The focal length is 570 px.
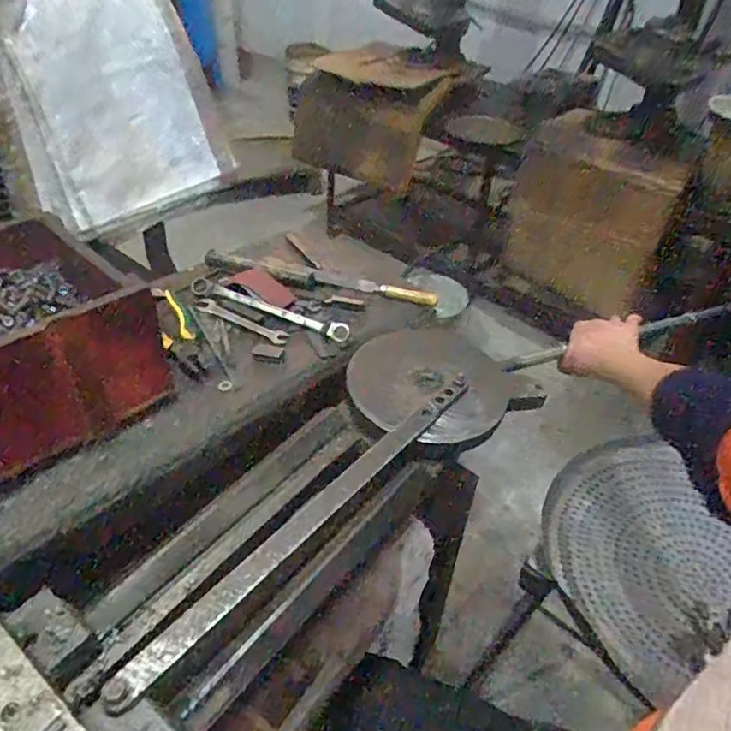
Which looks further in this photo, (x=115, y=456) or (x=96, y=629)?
(x=115, y=456)

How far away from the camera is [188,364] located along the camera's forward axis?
72.1 cm

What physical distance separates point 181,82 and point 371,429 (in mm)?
574

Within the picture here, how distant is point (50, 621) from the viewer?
17.85 inches

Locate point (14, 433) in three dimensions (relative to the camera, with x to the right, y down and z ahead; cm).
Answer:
(-35.4, 6.9, 57.8)

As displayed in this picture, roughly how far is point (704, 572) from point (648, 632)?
12.7 centimetres

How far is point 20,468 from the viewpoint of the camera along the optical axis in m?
0.579

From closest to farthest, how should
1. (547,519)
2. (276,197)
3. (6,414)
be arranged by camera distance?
(6,414)
(547,519)
(276,197)

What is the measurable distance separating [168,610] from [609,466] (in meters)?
0.572

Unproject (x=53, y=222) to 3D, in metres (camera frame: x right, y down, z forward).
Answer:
(-0.435, -0.199, 0.800)

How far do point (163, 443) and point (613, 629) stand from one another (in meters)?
0.542

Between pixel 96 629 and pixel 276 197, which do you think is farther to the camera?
pixel 276 197

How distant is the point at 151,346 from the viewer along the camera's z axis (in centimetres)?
71.0

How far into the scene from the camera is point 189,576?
1.704 ft

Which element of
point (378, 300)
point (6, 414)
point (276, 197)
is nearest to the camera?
point (6, 414)

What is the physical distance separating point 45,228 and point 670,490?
921 mm

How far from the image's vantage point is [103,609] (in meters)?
0.482

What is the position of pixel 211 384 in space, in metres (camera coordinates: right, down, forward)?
(-0.191, 0.024, 0.714)

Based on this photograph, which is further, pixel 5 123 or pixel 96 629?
pixel 5 123

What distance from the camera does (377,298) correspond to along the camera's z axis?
2.687ft

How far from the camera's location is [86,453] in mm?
605

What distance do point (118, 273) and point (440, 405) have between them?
0.532 m

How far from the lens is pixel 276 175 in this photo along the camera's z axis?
96.3 centimetres
